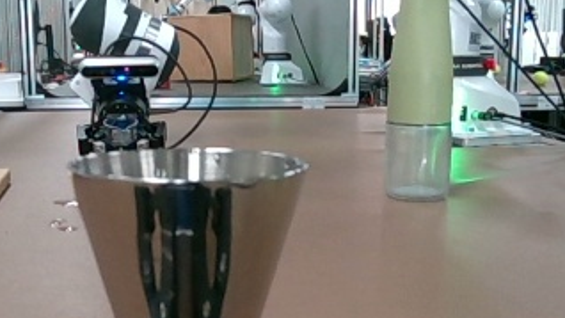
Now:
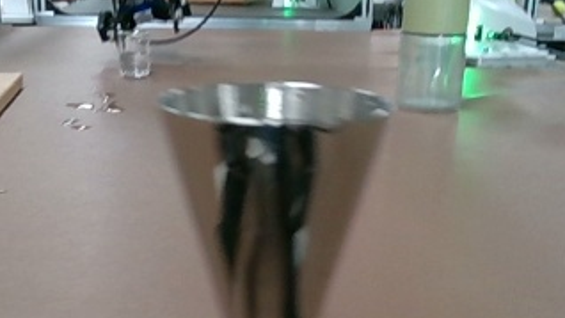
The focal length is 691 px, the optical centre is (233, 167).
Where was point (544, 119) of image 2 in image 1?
[533, 205]
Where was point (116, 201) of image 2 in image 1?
[101, 317]
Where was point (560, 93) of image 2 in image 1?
[547, 174]
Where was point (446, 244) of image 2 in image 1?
out of view
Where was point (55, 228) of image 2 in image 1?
out of view
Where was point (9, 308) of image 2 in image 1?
out of view
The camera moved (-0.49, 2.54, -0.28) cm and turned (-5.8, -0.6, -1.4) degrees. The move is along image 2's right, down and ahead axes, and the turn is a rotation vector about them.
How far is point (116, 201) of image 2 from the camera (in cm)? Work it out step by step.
In image 1: (101, 317)
Lens distortion: small
Without the rotation = (101, 317) rotated by (5.8, 0.6, 1.4) degrees = (108, 242)
Disparity in y = 242 - 201 = 41 px
Pixels from centre = 242 - 167 = 75 px
Depth = (focal length * move down - pixels from centre * move ahead) / disparity = (691 * 2.54 - 75 * (-0.28)) / 41 = (1755.14 - (-21)) / 41 = 1776.14 / 41 = 43.3 cm
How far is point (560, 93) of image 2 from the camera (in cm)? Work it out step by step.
In image 1: (547, 174)
Lens distortion: small
Without the rotation = (547, 174) rotated by (5.8, 0.6, 1.4) degrees = (558, 112)
Disparity in y = 112 - 93 = 19 px
Pixels from centre = 112 - 167 = -55 px
Depth = (focal length * move down - pixels from centre * move ahead) / disparity = (691 * 2.54 - (-55) * (-0.28)) / 19 = (1755.14 - 15.4) / 19 = 1739.74 / 19 = 91.6 cm
